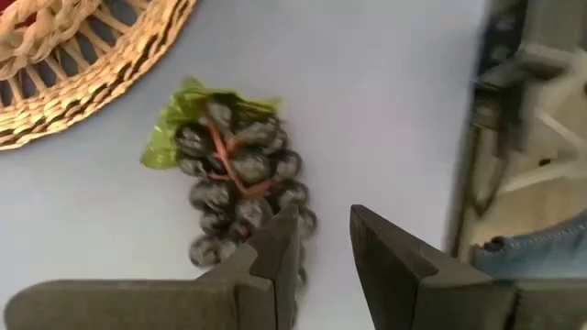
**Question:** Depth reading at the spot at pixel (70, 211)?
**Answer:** ~195 millimetres

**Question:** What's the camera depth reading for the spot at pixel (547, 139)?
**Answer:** ~157 millimetres

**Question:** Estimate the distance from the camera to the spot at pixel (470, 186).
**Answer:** ~185 millimetres

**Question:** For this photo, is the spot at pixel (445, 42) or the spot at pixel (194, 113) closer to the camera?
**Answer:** The spot at pixel (194, 113)

